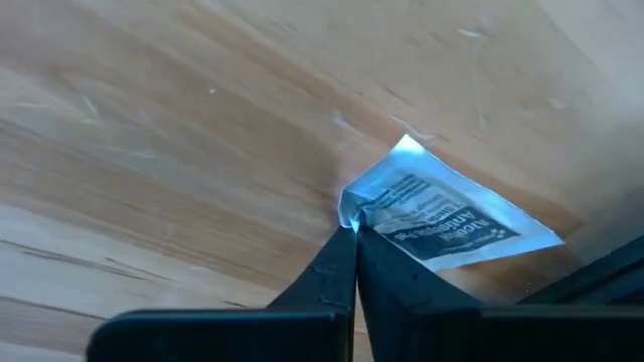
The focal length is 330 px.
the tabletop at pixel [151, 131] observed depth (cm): 7.7
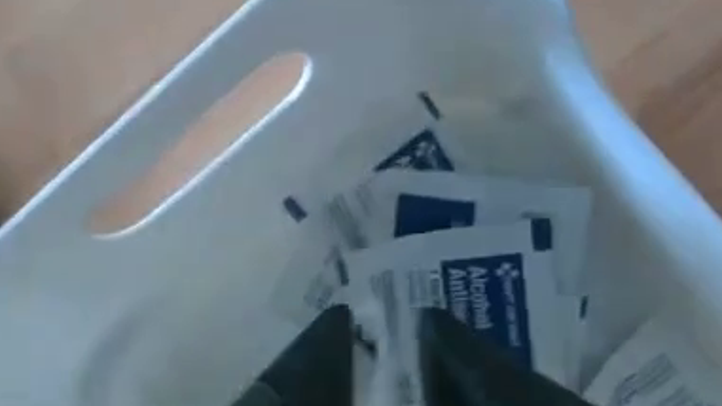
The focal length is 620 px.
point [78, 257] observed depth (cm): 13.2
